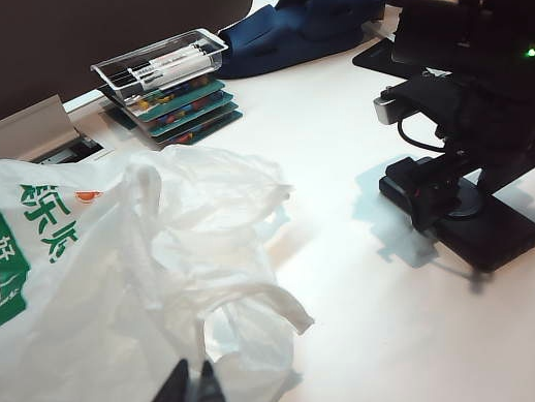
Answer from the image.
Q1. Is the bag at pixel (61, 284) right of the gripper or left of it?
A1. left

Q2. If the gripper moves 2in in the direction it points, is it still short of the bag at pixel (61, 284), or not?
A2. Yep.

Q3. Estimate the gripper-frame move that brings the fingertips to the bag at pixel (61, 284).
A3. Left 3.8in / down 4.0in / forward 5.8in.

